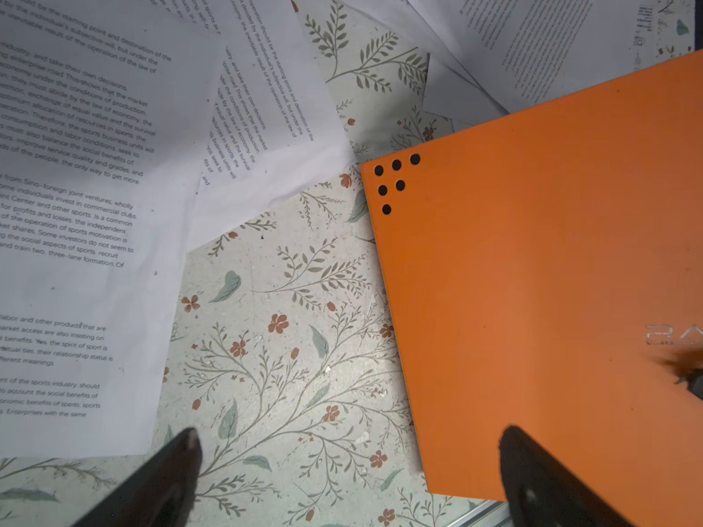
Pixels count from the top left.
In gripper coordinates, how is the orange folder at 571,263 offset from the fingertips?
15.2 cm right, 0.1 cm up and 12.2 cm forward from the fingertips.
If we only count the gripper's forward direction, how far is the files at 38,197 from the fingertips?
Roughly 13.3 cm ahead of the tips.
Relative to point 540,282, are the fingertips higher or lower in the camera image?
In the camera image, the fingertips appear lower than point 540,282.
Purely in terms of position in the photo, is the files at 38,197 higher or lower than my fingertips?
In the photo, the files at 38,197 appears higher than the fingertips.
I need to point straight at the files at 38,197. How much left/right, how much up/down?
Approximately 19.6 cm left and 4.1 cm up.
